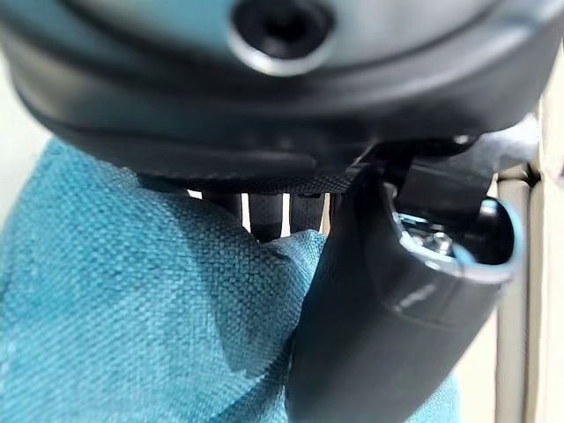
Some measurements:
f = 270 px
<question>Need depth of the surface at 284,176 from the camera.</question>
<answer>6.9 cm</answer>
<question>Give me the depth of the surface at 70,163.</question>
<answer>7.0 cm</answer>
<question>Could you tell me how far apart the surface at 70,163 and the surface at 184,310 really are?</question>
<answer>4.9 cm</answer>
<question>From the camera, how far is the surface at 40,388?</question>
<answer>6.1 cm</answer>
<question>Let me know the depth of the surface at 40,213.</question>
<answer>6.7 cm</answer>
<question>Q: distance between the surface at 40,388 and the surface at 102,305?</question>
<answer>2.2 cm</answer>
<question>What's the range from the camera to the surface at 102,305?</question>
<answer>6.6 cm</answer>
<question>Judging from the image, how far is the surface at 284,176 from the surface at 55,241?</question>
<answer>5.9 cm</answer>
